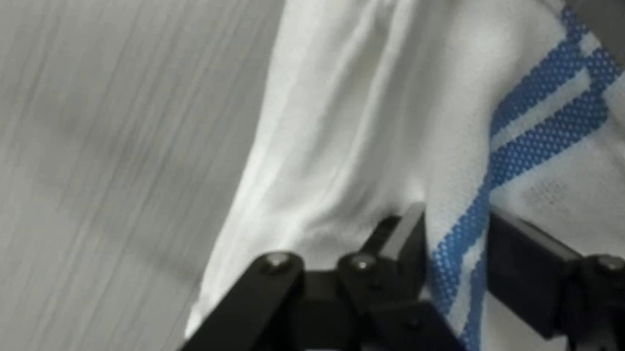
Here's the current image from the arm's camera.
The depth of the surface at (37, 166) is 16.9 centimetres.
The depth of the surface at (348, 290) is 11.3 centimetres.
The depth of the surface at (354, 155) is 14.6 centimetres.
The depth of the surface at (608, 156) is 14.5 centimetres.
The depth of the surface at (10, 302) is 18.3 centimetres.
